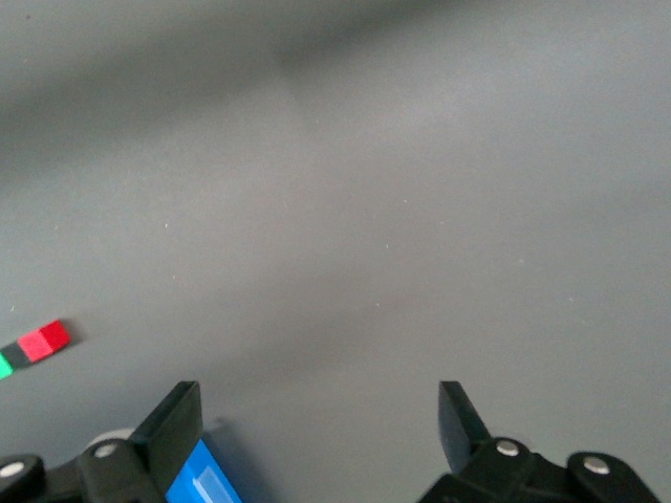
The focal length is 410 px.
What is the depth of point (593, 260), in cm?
50.9
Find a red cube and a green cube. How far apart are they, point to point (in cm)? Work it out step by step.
Red cube: pixel (47, 340), depth ≈ 53.5 cm
Green cube: pixel (5, 369), depth ≈ 57.6 cm
Gap in the image plane ≈ 10.3 cm
Depth gap = 57.6 − 53.5 = 4.1 cm
Straight-line distance = √(gap in the image plane² + depth gap²) = √(10.3² + 4.1²) = 11.1 cm
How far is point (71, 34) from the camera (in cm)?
46.9
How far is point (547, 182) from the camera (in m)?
0.49
